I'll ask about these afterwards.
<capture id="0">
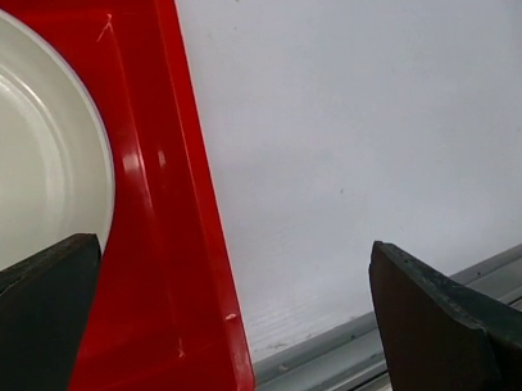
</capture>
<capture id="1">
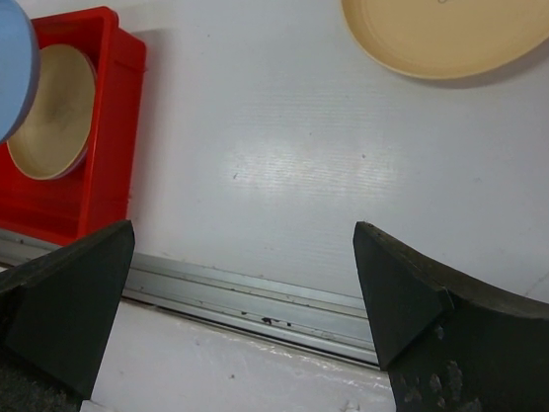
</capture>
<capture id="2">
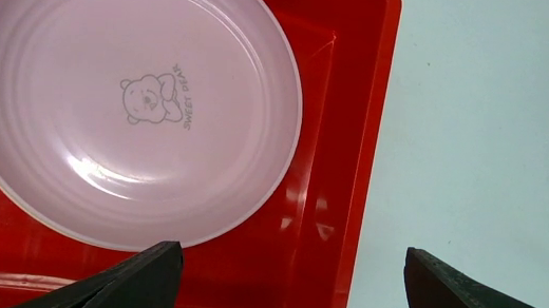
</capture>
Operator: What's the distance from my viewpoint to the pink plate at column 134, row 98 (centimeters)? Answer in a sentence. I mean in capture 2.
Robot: Seen from the camera, the pink plate at column 134, row 98 lies at a depth of 26.6cm.
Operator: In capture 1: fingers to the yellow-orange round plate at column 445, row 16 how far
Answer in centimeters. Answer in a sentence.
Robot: The distance from the fingertips to the yellow-orange round plate at column 445, row 16 is 31.0cm.
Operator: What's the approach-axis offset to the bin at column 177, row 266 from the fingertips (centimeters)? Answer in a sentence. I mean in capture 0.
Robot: The approach depth from the fingertips to the bin at column 177, row 266 is about 9.7cm.
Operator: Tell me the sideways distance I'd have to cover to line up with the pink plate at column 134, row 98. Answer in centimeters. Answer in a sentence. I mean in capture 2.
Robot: Compared with the fingertips, the pink plate at column 134, row 98 sits off to the side by 10.6cm left.
